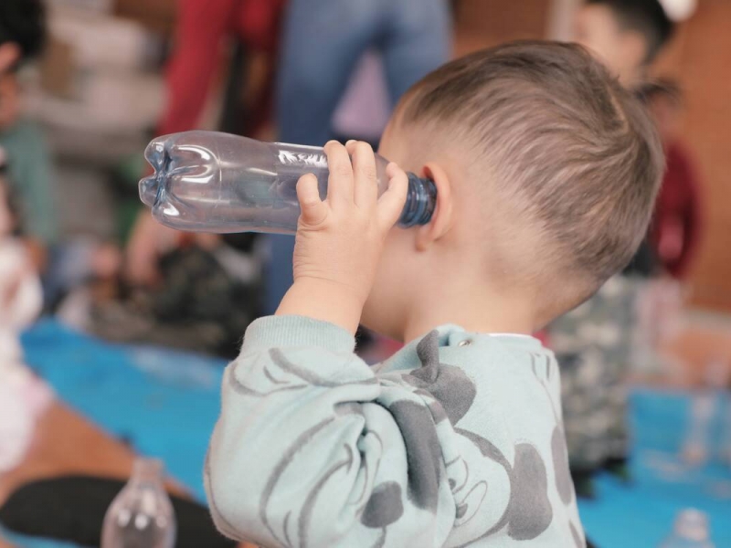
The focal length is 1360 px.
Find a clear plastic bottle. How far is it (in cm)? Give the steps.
Pixel: (247, 183)
Endpoints: (145, 177), (436, 194)
Apparent size = √((436 - 145)² + (194 - 177)²) = 291 px
Actual size ≈ 17.5 cm
Depth = focal length · actual size / apparent size = 1360 · 17.5 / 291 = 81.8 cm
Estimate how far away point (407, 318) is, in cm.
88.0
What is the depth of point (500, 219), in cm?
85.5
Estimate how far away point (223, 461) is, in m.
0.766
